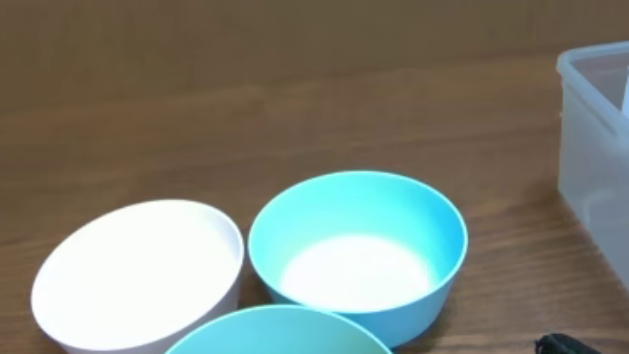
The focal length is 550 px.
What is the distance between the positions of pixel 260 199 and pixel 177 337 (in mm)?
179

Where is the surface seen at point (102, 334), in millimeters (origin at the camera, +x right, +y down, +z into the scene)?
(-127, 94, 322)

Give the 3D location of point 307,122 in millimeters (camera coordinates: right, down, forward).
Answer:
(-8, -52, 523)

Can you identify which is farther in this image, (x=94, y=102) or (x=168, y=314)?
(x=94, y=102)

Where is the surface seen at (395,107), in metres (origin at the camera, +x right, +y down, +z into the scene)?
(0.076, -0.066, 0.532)

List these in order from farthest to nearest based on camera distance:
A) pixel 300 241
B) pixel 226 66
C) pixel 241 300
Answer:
pixel 226 66, pixel 300 241, pixel 241 300

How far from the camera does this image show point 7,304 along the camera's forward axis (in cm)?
35.3

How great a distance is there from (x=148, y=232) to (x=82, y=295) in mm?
58

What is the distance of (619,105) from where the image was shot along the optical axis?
370 mm

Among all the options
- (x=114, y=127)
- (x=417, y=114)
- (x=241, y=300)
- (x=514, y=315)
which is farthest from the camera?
(x=114, y=127)

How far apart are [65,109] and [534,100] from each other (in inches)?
19.50

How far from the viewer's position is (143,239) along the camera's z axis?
36.5cm

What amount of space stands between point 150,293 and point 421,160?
23.4cm

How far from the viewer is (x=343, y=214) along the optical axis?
1.221ft

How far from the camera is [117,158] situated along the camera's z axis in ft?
1.648

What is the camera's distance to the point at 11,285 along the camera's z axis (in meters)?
0.367

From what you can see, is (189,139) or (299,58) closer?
(189,139)

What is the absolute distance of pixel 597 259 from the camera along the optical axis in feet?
1.129

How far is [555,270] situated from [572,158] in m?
0.077

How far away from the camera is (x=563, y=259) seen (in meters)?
0.346

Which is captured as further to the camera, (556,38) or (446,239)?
(556,38)

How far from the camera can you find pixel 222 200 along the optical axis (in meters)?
0.431

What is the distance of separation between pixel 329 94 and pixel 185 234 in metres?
0.265
